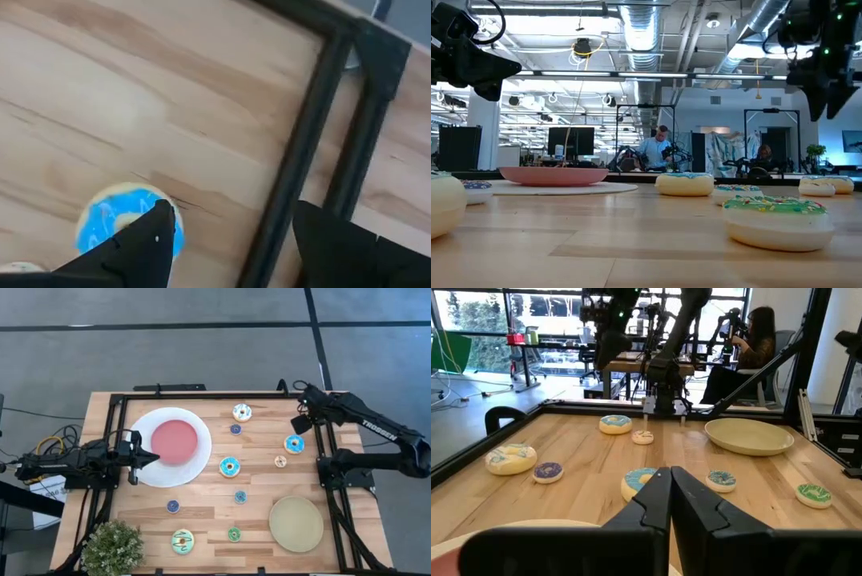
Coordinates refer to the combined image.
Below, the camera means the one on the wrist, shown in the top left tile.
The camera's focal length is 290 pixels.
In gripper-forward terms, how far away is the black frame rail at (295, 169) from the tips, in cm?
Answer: 14.5 centimetres from the fingertips.
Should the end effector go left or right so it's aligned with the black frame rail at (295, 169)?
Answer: Hmm, right.
